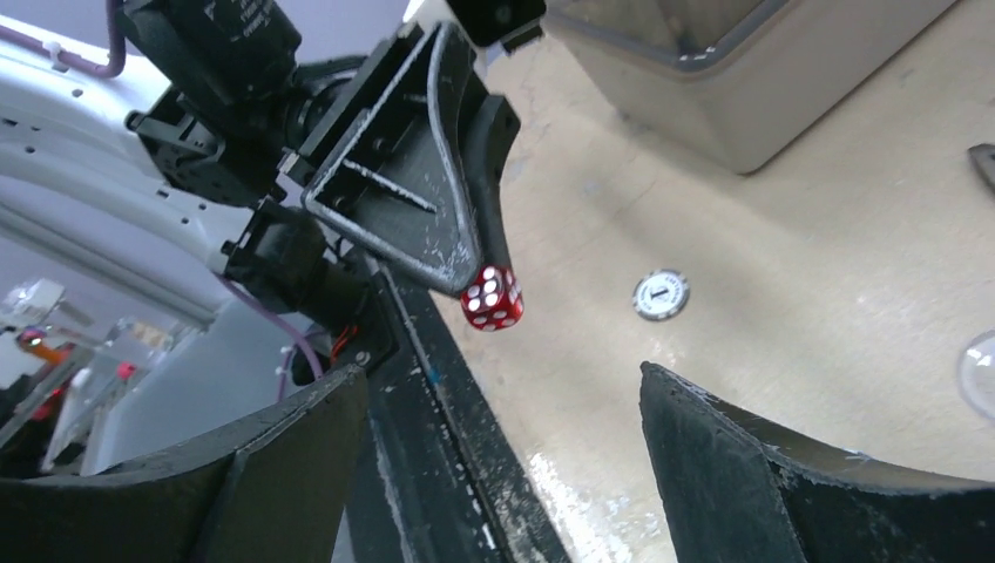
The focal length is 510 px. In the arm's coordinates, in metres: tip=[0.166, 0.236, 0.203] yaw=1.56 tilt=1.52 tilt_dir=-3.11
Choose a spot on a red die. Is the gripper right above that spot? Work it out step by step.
Red die: at (492, 298)
Going straight down, the gripper lands at: (703, 528)
Offset right in the picture: about -0.004 m
Offset up in the picture: about 0.032 m
Picture right, in the arm's axes = (cos(yaw), sin(yaw)) = (cos(1.56), sin(1.56)) = (0.011, 1.000)
Picture up, in the arm's axes = (-sin(yaw), cos(yaw)) = (-1.000, 0.011)
Move = offset right * picture right + offset up * picture up = -0.004 * (0.011, 1.000) + 0.032 * (-1.000, 0.011) = (-0.032, -0.004) m
Goal = tip + move = (0.166, 0.236) + (-0.032, -0.004) = (0.134, 0.232) m
Distance to move = sqrt((-0.032)^2 + (-0.004)^2) = 0.032 m
Lined up (within 0.02 m)? 0.032 >= 0.02, so no
